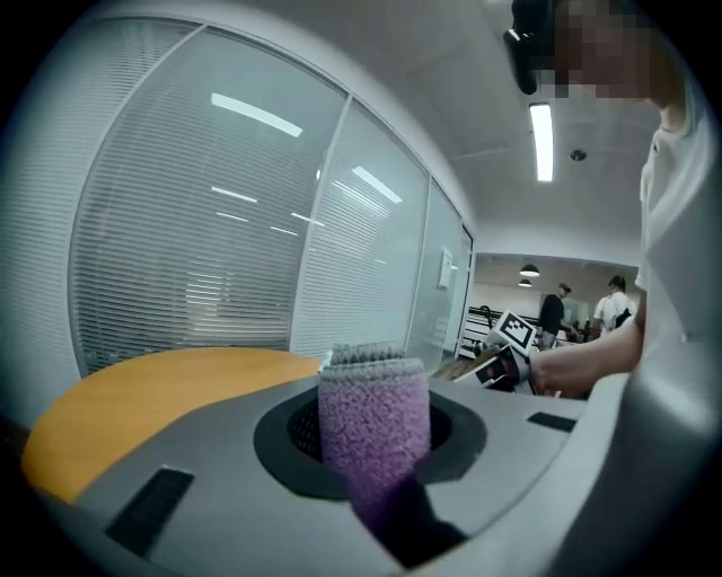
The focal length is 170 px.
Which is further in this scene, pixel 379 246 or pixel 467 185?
pixel 467 185

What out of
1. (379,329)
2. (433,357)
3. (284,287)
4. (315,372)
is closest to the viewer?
(315,372)

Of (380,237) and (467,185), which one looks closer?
(380,237)

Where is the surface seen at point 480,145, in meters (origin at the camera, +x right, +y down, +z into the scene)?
(1.828, -2.245, 1.914)

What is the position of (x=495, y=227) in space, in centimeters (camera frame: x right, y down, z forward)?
(253.8, -116.4, 271.6)

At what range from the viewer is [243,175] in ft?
1.85

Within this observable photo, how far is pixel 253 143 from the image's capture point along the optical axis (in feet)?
1.81

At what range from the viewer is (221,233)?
0.56 meters

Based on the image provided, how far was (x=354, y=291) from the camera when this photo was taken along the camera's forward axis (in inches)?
41.93

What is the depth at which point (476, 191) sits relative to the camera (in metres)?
2.79

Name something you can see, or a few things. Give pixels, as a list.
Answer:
- folded purple cloth [373, 419]

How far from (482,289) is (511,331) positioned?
5.85 m

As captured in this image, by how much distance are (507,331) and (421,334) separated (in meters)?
1.65

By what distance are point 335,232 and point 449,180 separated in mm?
1926

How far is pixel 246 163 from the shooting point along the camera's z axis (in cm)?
55.9

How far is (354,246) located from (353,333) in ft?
1.84

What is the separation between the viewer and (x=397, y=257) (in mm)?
1314

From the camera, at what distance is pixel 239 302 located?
25.29 inches
